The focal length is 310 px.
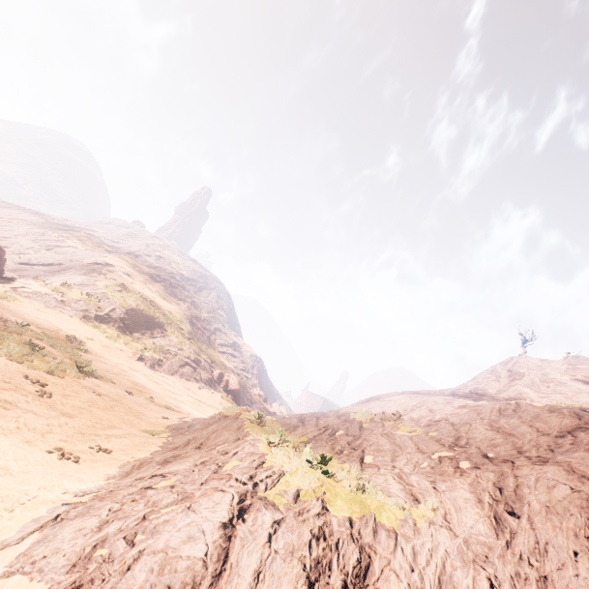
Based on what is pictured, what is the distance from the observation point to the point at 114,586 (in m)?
3.57

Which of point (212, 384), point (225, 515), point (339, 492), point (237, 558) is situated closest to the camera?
point (237, 558)

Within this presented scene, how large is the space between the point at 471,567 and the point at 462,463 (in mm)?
3244

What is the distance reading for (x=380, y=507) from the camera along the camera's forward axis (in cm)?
569

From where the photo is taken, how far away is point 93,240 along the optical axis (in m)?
61.9

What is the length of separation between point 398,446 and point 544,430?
439 cm

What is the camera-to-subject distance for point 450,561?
536 cm

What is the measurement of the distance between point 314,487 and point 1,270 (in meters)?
33.5

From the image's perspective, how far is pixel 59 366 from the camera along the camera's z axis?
1434 cm

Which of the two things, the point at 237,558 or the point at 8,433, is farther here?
the point at 8,433

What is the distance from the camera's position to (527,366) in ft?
107

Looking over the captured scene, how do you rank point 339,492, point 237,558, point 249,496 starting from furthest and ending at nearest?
point 339,492
point 249,496
point 237,558

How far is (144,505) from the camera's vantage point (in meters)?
4.94

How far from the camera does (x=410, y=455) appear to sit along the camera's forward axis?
29.5ft

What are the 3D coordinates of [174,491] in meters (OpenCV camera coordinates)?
(-2.10, 3.46, 5.34)

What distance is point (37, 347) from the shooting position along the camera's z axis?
14.8 metres

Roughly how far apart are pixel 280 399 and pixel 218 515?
78.3m

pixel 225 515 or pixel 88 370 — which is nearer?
pixel 225 515

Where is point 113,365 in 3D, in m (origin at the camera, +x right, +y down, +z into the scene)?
(-13.04, 5.13, 22.24)

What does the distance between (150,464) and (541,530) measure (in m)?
8.86

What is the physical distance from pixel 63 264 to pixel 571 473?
5250 centimetres

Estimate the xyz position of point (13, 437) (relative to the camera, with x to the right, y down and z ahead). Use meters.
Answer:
(-6.43, 3.28, 7.02)

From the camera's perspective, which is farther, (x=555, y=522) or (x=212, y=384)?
(x=212, y=384)
